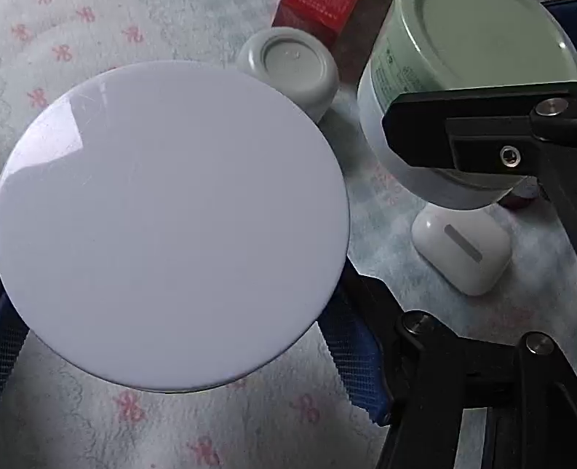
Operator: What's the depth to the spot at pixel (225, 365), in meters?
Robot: It's about 0.077 m away.
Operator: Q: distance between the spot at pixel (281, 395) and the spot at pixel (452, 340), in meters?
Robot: It's about 0.122 m.
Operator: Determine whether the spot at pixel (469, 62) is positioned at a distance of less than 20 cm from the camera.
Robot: Yes
